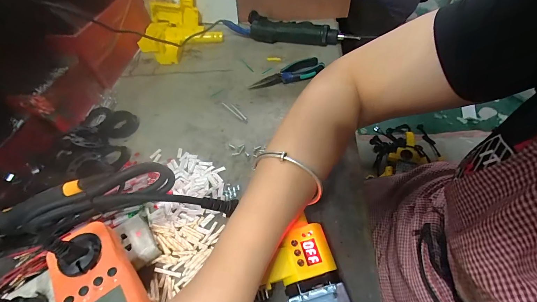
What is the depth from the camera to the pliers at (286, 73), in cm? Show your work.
Edges: (250, 85), (322, 69)
True size across the view ≈ 15.2 cm
Size in the image = √((322 − 250)² + (85 − 69)²) = 74 px
Focal length ≈ 260 px
Distance = focal length × true size / size in the image = 260 × 15.2 / 74 = 53.4 cm
